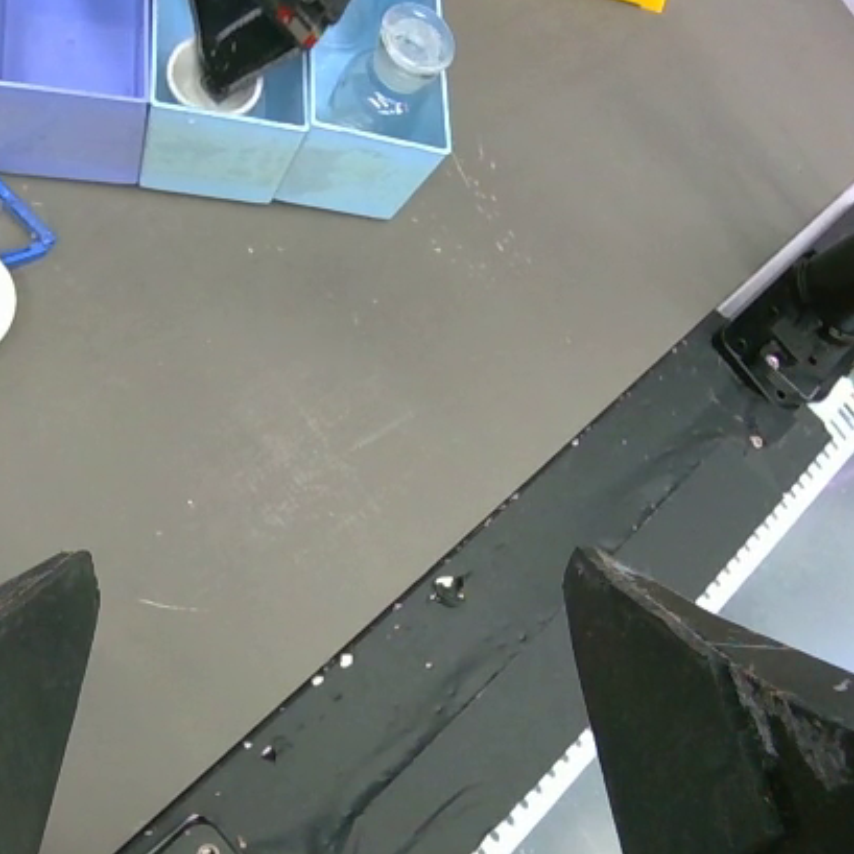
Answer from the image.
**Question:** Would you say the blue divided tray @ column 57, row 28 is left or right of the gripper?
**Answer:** left

